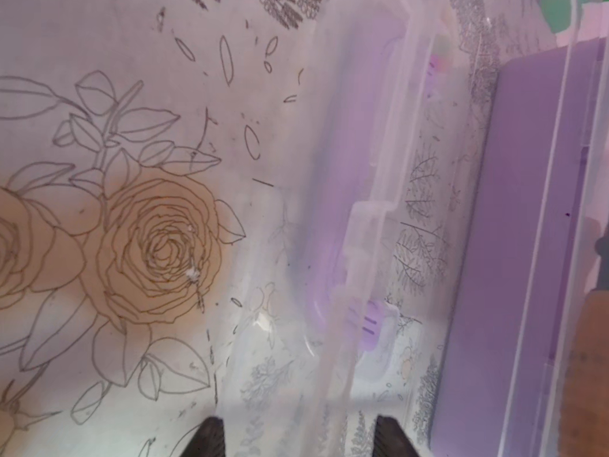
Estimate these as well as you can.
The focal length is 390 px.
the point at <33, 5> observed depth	8.5 centimeters.
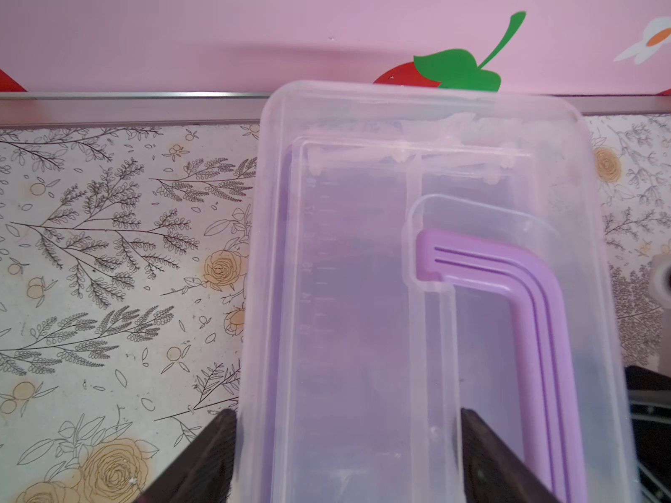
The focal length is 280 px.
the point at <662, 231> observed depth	28.8 centimeters.
